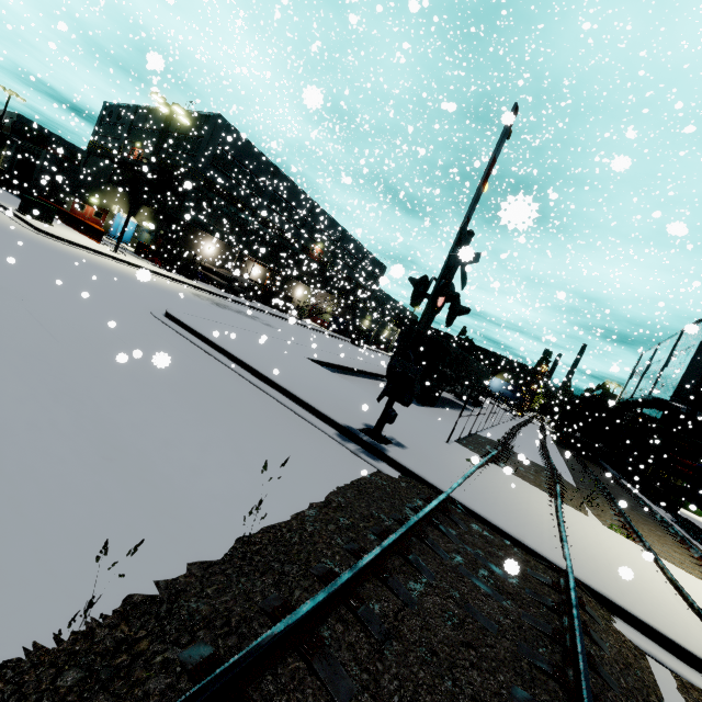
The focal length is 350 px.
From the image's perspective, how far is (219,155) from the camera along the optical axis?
114 feet

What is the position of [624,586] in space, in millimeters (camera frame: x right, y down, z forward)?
(4782, 4111, 6133)

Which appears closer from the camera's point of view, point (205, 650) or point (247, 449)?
point (205, 650)

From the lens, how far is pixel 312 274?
172 feet

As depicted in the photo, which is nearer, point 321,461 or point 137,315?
point 321,461

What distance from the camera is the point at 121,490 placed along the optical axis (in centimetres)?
346

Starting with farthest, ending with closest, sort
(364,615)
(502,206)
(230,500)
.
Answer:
(230,500) → (364,615) → (502,206)

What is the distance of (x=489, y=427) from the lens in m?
21.2

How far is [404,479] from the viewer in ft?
22.5

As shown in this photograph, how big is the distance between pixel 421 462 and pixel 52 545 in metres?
6.61

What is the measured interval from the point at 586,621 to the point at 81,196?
45166 mm

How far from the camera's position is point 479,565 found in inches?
193

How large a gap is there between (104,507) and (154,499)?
1.43ft

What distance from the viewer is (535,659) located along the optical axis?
3531mm

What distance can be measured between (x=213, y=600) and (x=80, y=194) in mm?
43279

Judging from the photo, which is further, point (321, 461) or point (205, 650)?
point (321, 461)

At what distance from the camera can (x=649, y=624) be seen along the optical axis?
201 inches

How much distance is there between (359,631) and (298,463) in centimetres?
299

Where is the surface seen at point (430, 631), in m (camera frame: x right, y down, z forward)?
(0.76, 2.67, 3.35)

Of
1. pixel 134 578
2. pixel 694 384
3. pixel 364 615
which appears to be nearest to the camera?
pixel 134 578

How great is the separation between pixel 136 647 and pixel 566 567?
6192mm

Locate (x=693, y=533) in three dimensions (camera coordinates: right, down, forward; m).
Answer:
(15.12, 8.06, 15.48)

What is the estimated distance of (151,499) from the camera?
11.6 ft
